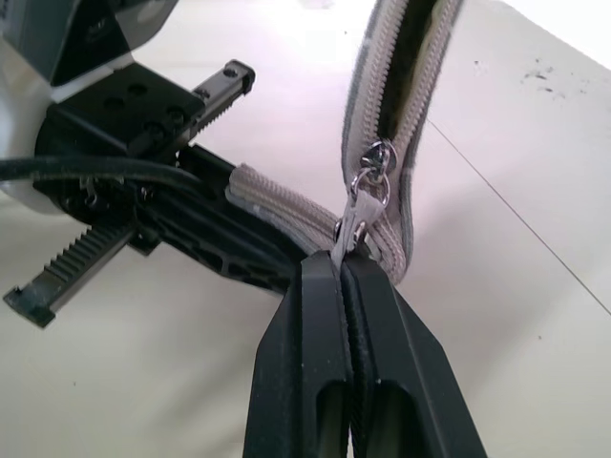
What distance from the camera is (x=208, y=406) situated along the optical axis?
0.16 metres

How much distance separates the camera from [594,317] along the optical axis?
0.24 m

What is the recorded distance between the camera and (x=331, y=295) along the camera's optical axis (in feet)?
0.23

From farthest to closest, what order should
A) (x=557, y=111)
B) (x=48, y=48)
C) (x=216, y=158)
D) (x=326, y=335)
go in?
(x=557, y=111)
(x=216, y=158)
(x=48, y=48)
(x=326, y=335)

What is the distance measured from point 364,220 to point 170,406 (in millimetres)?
130

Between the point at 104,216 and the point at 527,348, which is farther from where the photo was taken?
the point at 527,348

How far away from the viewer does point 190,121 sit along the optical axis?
12.8 centimetres

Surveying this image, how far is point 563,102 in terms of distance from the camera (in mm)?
420

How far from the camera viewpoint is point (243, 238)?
0.12 meters

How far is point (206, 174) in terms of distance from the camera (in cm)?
12.9

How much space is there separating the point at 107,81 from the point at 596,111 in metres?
0.50

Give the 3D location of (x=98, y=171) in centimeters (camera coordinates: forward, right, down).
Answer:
(10.1, -5.5, -1.6)

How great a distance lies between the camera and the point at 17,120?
10.8 cm

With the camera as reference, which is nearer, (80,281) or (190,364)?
(80,281)

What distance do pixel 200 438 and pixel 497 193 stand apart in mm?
280

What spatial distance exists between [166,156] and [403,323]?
0.306 feet

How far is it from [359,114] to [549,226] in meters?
0.27

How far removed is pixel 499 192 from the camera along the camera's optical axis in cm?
30.8

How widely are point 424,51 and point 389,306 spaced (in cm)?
5.8

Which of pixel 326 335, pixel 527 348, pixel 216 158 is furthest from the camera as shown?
pixel 527 348

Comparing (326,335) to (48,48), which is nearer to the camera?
(326,335)

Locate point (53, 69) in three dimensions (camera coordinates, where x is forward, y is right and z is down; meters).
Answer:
(0.099, -0.066, -0.043)

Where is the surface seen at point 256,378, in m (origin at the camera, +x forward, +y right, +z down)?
(0.060, -0.007, 0.024)
